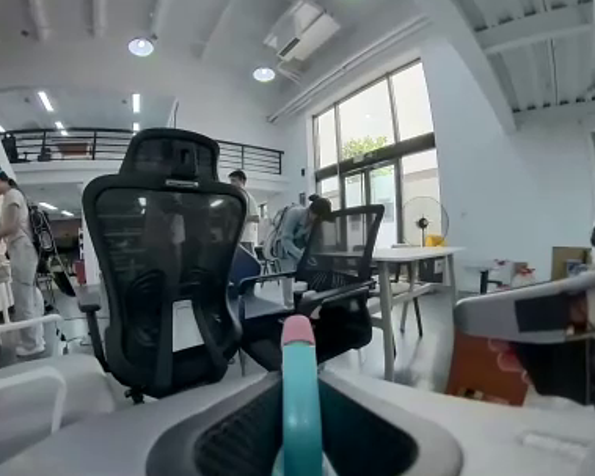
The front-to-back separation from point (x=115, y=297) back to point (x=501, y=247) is two hundred twenty-three centimetres.
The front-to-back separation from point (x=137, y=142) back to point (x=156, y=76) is three hundred eighty-eight centimetres.
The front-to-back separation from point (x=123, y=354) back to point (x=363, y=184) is four hundred thirty-nine centimetres.
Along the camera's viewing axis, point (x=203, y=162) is seventy-one centimetres out.
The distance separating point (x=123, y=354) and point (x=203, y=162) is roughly sixty-four centimetres.
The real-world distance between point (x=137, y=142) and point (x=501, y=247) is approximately four hundred seven centimetres.
